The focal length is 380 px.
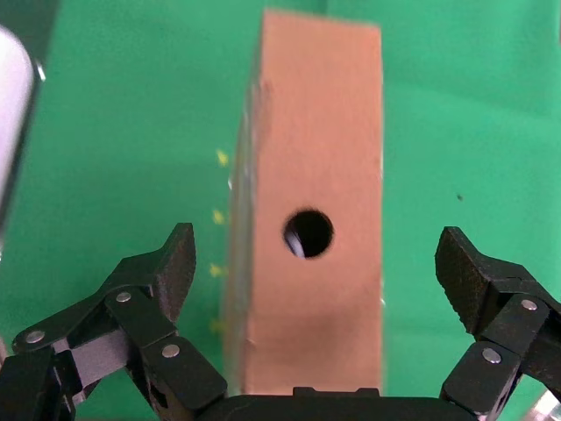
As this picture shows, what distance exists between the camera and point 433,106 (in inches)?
16.92

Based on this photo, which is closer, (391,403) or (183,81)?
(391,403)

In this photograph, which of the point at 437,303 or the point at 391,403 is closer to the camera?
the point at 391,403

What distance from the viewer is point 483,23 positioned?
452 mm

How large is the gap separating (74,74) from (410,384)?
46.7 cm

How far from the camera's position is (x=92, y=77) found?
15.28 inches

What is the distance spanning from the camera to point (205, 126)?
0.394m

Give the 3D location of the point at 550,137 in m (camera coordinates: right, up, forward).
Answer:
(0.324, 0.088, 0.444)

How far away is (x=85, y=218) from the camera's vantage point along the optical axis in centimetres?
37.1

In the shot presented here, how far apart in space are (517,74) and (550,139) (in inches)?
3.49

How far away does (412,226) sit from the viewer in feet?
1.344

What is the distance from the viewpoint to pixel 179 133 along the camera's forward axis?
39.0 centimetres

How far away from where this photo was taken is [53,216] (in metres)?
0.369

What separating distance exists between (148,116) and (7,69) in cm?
14.2

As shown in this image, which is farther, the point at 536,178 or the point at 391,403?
the point at 536,178

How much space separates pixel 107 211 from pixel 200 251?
0.316ft

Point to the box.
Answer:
[310, 158]

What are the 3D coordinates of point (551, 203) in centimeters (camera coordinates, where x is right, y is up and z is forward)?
(32.0, 0.9, 43.5)
